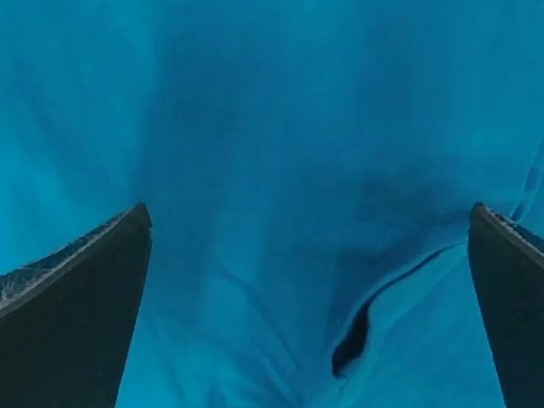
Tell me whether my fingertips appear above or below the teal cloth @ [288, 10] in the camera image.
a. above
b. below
b
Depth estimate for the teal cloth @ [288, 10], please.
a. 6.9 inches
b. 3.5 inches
a
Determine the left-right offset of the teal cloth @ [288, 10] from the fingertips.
Left 0.2 inches
